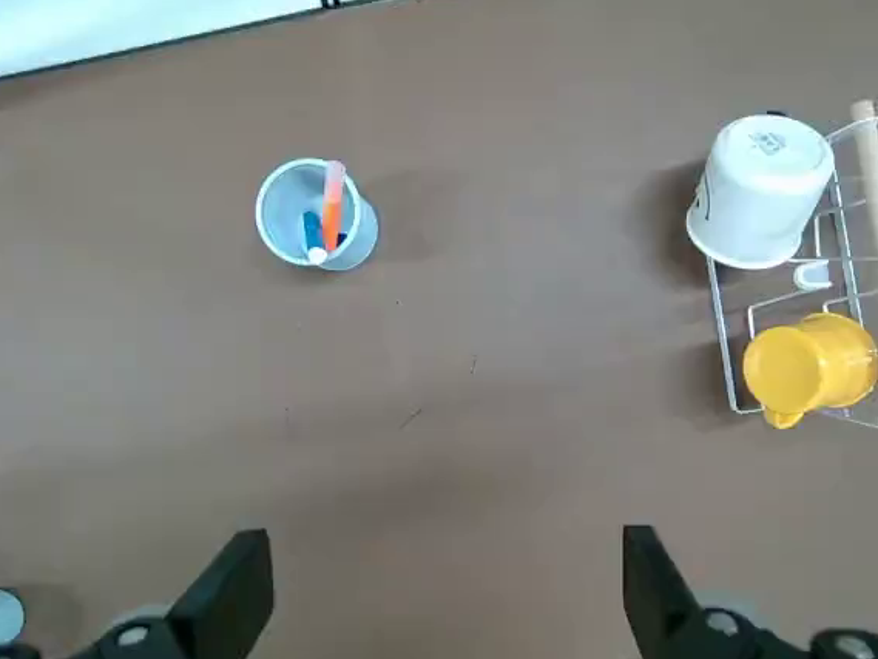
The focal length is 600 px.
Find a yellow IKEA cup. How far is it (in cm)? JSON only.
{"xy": [817, 363], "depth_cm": 42.0}
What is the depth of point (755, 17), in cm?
57.9
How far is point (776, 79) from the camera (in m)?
0.579
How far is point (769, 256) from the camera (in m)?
0.473
